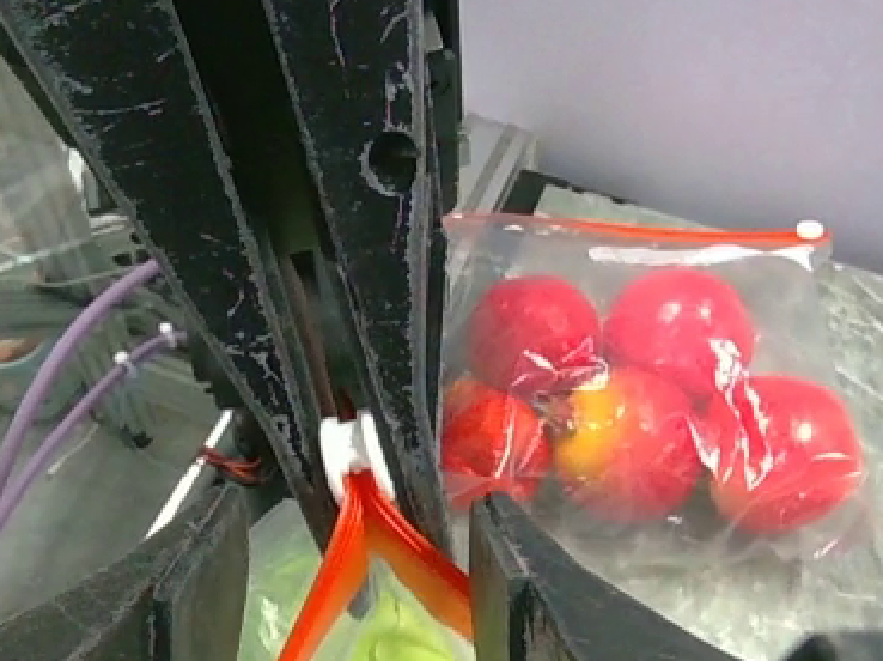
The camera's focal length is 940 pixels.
From the camera, how far is the fruit near <680, 326> in centimeters? Answer in a sentence.
Answer:
The depth of the fruit near <680, 326> is 48.8 cm.
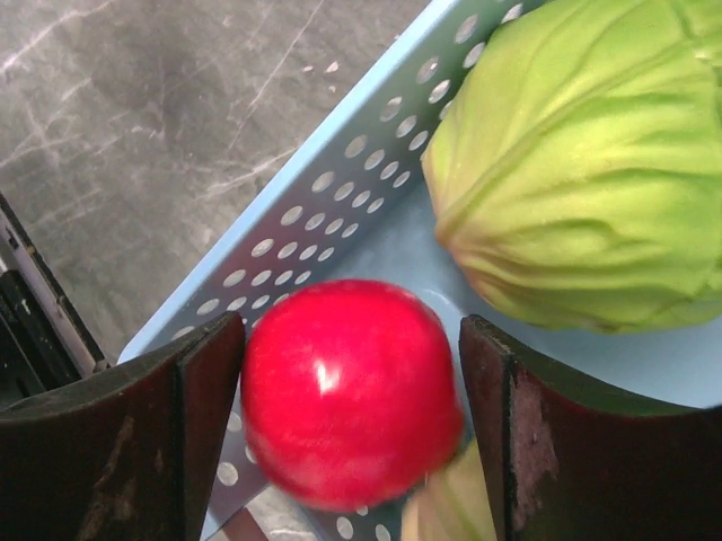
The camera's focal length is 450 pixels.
From the camera, how far is the glossy red fruit near <352, 411> in centimeters? Answer in a sentence.
Answer:
The depth of the glossy red fruit near <352, 411> is 11.6 cm.
